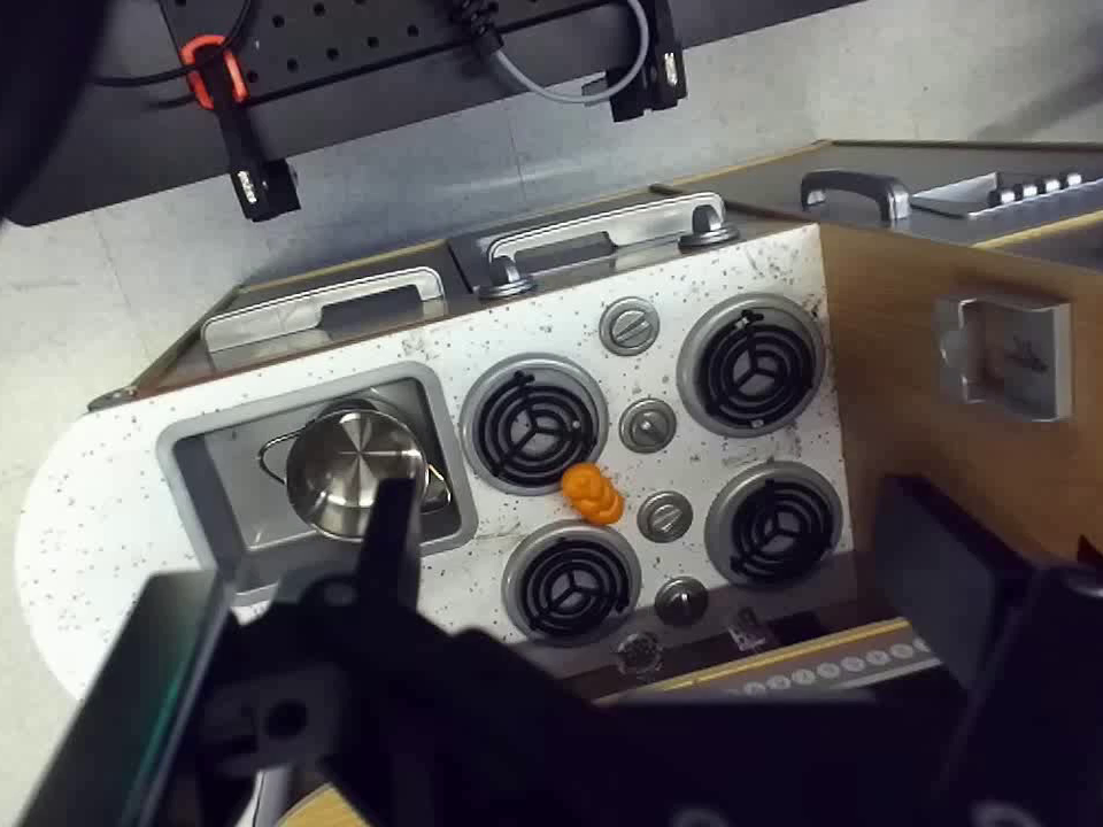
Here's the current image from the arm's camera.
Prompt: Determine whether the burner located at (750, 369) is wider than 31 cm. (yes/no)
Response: no

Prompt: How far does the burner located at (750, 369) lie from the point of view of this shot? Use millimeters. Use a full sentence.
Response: From the lens, the burner located at (750, 369) is about 748 mm away.

